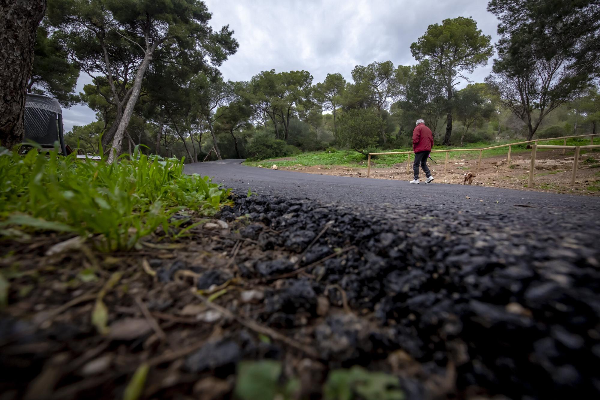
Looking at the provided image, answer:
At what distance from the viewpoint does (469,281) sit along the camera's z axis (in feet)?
2.42

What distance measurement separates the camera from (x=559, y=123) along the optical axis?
30969mm

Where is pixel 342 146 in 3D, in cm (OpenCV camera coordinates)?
(305, -382, 1641)

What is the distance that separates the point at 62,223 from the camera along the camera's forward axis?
1013 mm

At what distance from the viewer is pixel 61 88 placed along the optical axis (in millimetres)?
14258

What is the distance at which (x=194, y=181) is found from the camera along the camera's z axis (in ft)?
7.75

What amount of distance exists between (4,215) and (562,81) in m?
24.4

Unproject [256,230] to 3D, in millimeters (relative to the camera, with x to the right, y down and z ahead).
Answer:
(-292, 203, 1515)

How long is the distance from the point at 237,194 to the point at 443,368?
2088mm

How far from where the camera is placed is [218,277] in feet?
3.15

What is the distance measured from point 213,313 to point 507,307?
876mm

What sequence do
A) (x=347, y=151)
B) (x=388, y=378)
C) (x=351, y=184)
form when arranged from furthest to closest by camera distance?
(x=347, y=151) > (x=351, y=184) > (x=388, y=378)

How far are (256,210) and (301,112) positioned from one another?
32078mm

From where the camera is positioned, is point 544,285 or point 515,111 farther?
point 515,111

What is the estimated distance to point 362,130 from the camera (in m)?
15.2

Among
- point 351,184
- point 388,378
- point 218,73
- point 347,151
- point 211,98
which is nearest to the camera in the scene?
point 388,378

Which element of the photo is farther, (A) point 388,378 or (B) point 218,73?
(B) point 218,73

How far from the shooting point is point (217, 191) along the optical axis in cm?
210

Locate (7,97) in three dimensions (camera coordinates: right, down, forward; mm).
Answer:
(-3136, -1099, 2445)

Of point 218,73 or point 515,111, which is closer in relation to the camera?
point 218,73

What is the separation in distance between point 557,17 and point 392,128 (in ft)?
61.0

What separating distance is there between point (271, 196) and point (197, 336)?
5.44 ft

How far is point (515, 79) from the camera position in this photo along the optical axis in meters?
18.2
